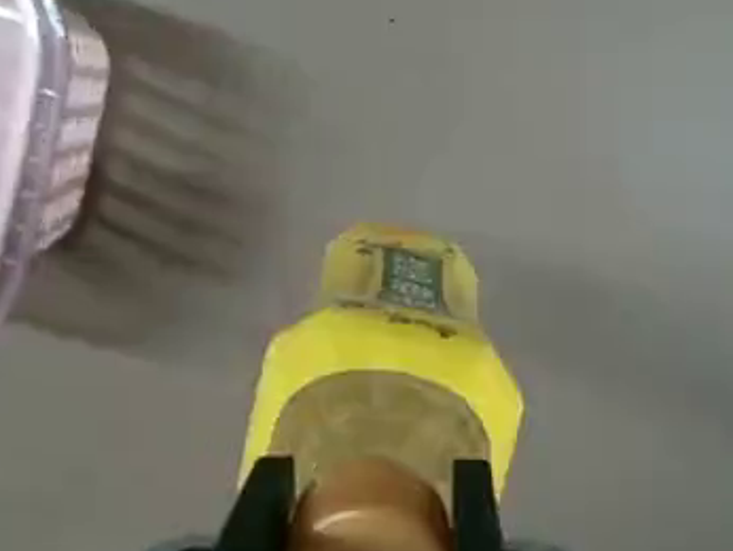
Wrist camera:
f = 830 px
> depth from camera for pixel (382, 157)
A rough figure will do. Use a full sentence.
In camera coordinates, pixel (382, 157) has a depth of 21 in.
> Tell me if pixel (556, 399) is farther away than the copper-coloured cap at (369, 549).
yes
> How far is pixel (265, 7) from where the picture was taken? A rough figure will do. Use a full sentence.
From the lens, pixel (265, 7) is about 20 in away.
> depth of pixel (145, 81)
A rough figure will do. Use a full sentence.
Pixel (145, 81) sits 20 in from the camera.
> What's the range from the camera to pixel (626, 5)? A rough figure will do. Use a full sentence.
The z-distance from the camera to pixel (626, 5) is 20 in.
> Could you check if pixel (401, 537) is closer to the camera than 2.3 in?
no
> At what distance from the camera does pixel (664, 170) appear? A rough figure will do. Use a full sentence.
The distance from the camera to pixel (664, 170) comes out to 21 in.
